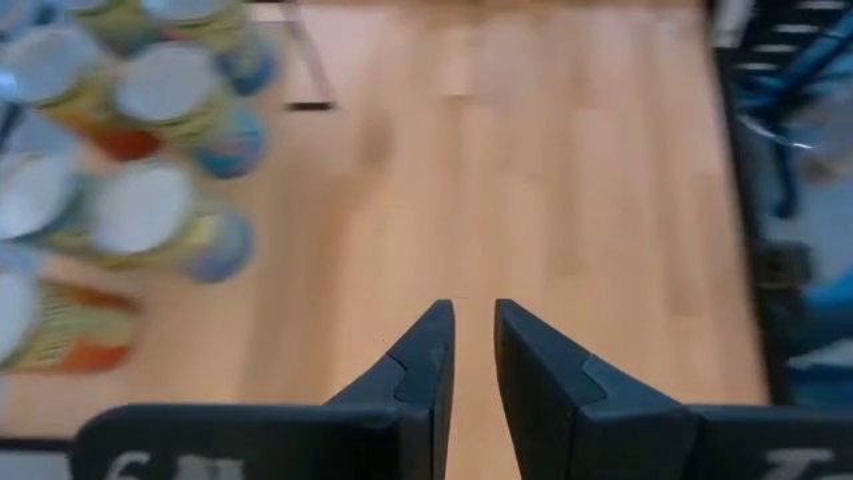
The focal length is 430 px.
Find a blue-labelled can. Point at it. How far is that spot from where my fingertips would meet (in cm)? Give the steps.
Where the fingertips would meet: pixel (470, 320), depth ≈ 11.0 cm
Blue-labelled can: pixel (161, 226), depth ≈ 28.1 cm
Forward = object depth − fingertip depth = 28.1 − 11.0 = 17.1 cm
Right of the fingertips ≈ -18.6 cm
Down from the fingertips ≈ -3.1 cm
Total distance = √(forward² + right² + down²) = √(17.1² + (-18.6)² + (-3.1)²) = 25.5 cm
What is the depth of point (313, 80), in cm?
59.7
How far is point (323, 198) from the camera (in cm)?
54.7
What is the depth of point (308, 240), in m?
0.531
